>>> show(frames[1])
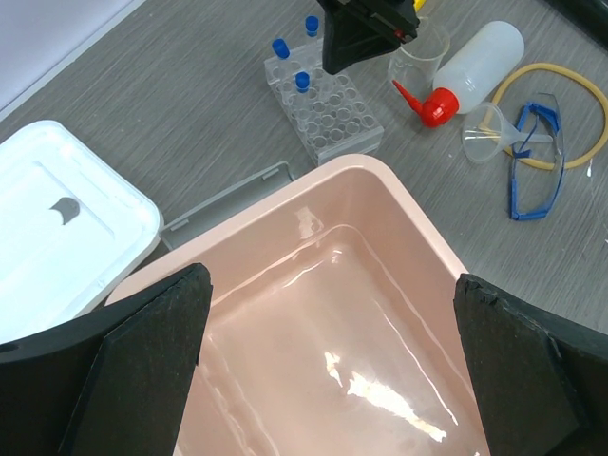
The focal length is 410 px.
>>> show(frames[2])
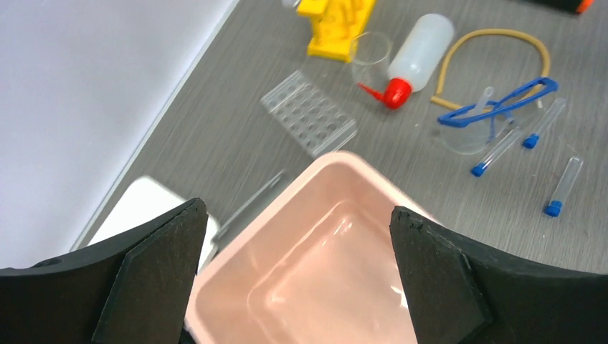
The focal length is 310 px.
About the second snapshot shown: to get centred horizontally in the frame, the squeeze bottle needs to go left.
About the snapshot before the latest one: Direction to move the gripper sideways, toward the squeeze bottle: right.
